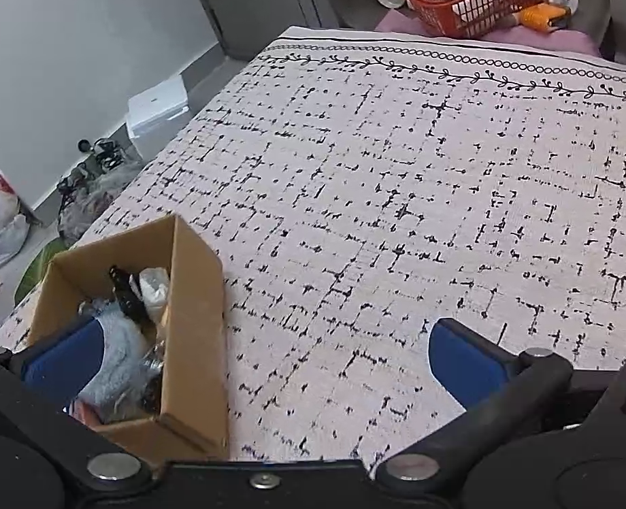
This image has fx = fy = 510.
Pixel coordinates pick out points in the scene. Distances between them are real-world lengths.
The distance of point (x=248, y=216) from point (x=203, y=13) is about 1.350 m.
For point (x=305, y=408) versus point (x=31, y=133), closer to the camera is point (x=305, y=408).
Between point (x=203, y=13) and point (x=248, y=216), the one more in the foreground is point (x=248, y=216).
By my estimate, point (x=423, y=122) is 0.518 m from the camera.
